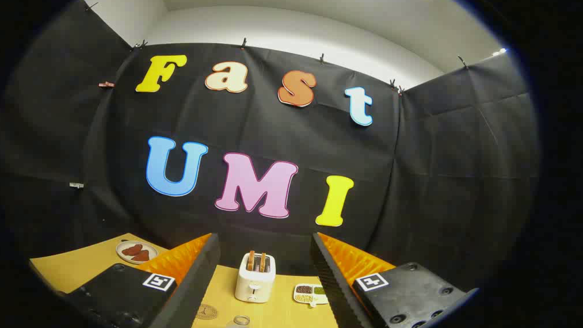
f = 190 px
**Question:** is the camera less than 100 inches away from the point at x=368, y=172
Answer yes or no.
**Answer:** yes

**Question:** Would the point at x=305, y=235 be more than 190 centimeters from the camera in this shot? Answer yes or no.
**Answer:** no

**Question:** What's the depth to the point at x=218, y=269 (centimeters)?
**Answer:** about 68.8 centimeters

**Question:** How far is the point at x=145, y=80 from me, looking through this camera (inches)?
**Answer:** about 31.8 inches

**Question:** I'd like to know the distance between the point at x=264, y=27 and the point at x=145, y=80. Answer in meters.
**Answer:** about 1.010 meters

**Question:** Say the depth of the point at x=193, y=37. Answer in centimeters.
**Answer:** about 97.8 centimeters

